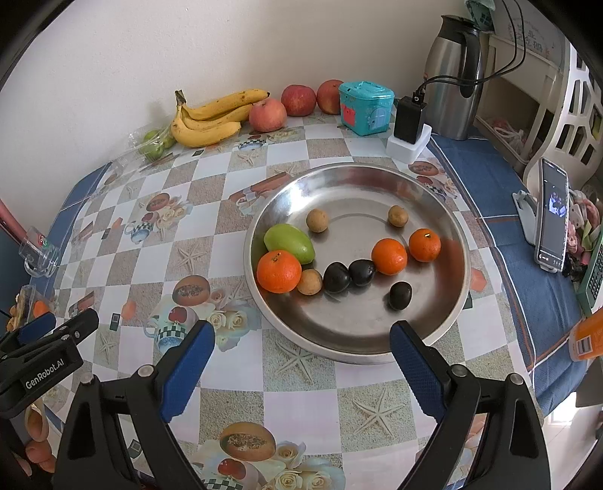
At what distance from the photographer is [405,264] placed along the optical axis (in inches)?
8.32

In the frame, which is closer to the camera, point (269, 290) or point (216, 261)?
point (269, 290)

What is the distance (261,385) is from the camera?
0.19m

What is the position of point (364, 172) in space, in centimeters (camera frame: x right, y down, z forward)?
(8.2, -11.1, 27.5)

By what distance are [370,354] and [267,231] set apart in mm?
153

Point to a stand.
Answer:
(525, 218)

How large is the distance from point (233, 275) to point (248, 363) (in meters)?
0.10

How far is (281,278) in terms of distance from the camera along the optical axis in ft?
0.64

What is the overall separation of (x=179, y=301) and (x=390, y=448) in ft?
0.88

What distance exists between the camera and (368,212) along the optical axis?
0.28m

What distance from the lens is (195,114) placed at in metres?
0.39

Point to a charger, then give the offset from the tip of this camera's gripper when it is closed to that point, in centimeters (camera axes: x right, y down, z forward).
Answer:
(409, 128), offset (16.1, -23.1, 14.8)

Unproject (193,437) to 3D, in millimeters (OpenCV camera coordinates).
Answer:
(-106, 177, 160)

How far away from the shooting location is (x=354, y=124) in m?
0.35

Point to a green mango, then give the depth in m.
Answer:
[288,238], 0.227 m

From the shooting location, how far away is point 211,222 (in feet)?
0.97

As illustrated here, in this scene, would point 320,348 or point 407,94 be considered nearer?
point 320,348

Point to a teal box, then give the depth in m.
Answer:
[366,107], 0.308 m

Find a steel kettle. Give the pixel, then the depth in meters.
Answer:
(444, 103), 0.316 meters

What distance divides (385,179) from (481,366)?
25.0cm

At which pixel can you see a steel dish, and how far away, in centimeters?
[362,185], 28.3 centimeters

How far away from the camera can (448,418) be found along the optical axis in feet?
0.15

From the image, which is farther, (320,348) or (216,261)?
(216,261)
